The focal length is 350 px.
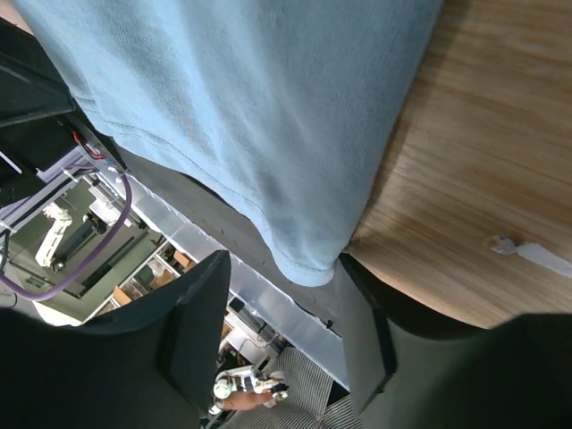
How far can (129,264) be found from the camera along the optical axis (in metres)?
3.662

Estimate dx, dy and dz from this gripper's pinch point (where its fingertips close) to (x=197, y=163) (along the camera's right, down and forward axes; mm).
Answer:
(-40, -42, 17)

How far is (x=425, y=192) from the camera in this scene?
0.085 meters

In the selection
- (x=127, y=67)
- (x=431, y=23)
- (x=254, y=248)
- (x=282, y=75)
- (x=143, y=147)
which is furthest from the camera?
(x=254, y=248)

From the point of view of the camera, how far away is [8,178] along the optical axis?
0.345 meters

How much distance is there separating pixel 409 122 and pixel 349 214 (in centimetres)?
4.5

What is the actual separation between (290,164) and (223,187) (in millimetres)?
66

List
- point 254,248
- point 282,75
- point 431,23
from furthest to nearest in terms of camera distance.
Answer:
point 254,248 > point 282,75 > point 431,23

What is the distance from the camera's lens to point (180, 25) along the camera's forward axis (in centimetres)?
9.0

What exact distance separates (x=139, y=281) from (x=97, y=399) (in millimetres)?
3977

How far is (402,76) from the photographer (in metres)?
0.063

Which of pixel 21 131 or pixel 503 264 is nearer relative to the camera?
pixel 503 264

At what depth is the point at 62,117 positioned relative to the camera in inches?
14.73

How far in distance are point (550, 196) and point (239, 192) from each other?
0.385ft

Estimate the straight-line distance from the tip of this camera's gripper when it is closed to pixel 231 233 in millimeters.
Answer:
126

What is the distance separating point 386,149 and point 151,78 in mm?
94

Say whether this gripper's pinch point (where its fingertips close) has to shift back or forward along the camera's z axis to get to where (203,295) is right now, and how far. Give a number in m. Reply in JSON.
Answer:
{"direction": "back", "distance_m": 0.053}

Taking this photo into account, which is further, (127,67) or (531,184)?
(127,67)

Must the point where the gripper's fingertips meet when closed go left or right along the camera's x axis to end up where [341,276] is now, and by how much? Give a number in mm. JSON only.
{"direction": "right", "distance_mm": 22}

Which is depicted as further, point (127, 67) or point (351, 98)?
point (127, 67)

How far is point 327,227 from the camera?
0.125 m

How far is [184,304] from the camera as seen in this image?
8.4 centimetres

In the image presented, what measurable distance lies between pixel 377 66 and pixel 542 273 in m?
0.060

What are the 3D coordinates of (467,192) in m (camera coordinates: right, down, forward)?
(0.039, -0.005, 0.076)

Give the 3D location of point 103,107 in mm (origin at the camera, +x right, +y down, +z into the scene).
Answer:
(-92, -53, 173)

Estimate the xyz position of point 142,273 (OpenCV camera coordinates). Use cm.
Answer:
(-152.7, 62.1, 367.5)

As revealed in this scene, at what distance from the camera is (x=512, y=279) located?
0.087 meters
